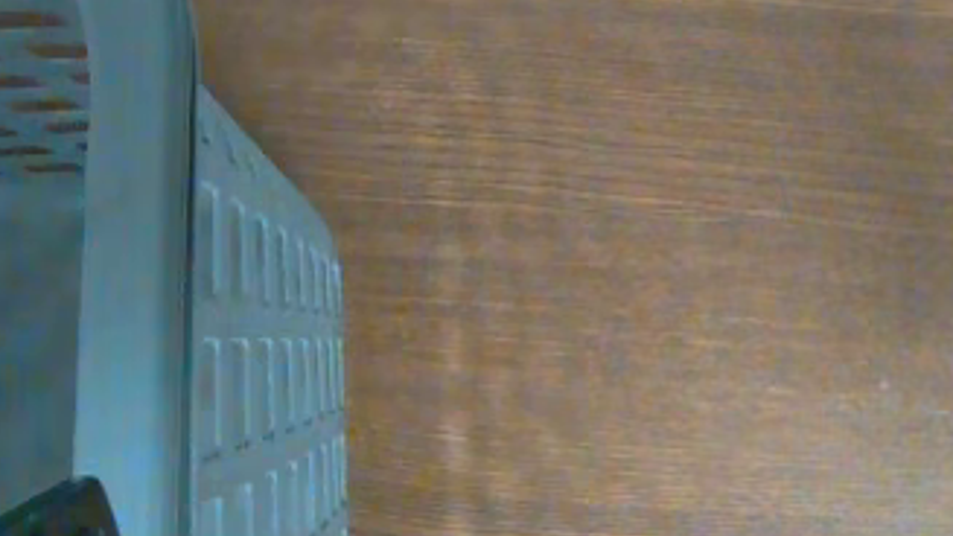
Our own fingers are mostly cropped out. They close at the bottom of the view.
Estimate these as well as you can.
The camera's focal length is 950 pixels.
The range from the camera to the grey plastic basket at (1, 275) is 0.430 meters.
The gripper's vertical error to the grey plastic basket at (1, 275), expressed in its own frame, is 0.151 meters down.
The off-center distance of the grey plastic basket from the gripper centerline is 0.271 meters left.
